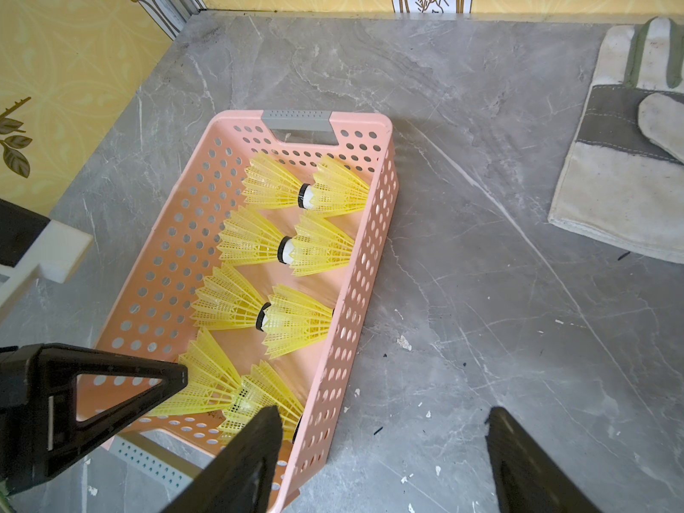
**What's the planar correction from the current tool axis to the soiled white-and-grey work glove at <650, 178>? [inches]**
9.7in right, then 1.3in up

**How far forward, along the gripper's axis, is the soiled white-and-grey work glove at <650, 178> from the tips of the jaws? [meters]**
0.206m

